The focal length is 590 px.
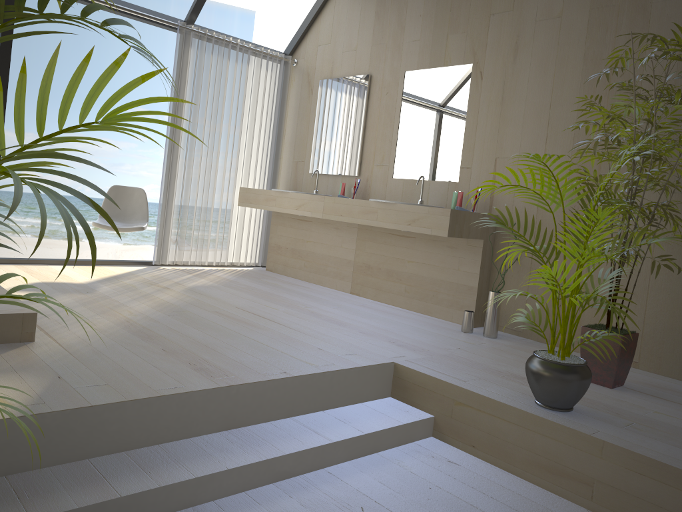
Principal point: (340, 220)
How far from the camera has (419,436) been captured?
259 centimetres

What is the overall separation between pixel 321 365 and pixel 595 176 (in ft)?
5.33

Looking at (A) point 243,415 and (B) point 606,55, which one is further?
(B) point 606,55

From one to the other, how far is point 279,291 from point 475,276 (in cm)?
152

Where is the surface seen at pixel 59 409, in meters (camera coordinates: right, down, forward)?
(-0.87, 0.58, 1.83)

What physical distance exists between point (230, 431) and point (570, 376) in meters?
1.33

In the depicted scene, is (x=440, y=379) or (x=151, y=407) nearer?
(x=151, y=407)

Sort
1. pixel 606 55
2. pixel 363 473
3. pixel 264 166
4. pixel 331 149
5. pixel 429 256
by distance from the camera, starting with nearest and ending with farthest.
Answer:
pixel 363 473
pixel 606 55
pixel 429 256
pixel 331 149
pixel 264 166

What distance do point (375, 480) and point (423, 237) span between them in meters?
2.36

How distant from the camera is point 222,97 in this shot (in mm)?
5321

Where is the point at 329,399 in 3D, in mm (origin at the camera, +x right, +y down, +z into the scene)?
(-51, 782, 2577)

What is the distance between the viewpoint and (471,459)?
8.07ft

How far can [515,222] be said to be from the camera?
3934mm

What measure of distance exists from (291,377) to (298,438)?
26 centimetres

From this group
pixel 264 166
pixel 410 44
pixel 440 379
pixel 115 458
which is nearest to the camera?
pixel 115 458

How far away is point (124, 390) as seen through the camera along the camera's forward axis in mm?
2051

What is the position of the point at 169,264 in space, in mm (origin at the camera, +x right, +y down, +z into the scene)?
(-1525, 389, 5242)

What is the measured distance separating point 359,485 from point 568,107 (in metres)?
2.67

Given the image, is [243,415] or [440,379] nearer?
[243,415]

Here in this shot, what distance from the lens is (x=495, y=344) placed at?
11.6 feet

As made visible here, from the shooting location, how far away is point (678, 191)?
10.6 ft

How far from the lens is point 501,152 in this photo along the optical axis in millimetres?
4045

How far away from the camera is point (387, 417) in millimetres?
2568
